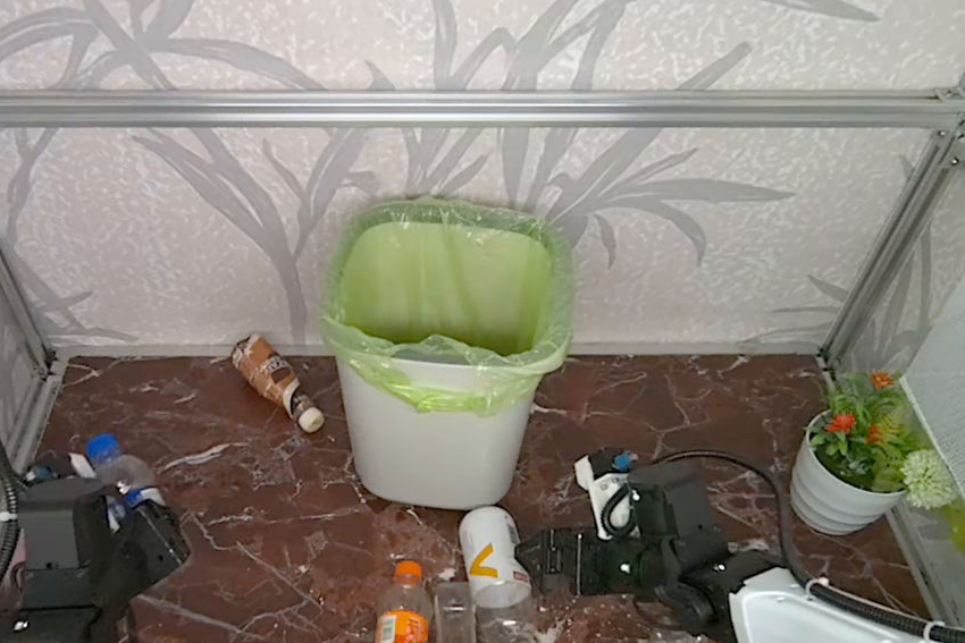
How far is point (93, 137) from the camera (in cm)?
101.9
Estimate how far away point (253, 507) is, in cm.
106.5
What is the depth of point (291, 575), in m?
1.004
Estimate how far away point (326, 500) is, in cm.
107.8
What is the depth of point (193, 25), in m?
0.918
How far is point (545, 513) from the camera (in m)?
1.062
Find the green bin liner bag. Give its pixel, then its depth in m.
(458, 307), 1.063 m
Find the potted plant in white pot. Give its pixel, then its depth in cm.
(865, 453), 94.1 cm
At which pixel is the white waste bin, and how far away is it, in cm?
(405, 450), 97.5 cm
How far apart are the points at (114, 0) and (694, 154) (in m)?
0.704
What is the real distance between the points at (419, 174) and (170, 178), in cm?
31.6
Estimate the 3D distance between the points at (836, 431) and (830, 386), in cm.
31.4
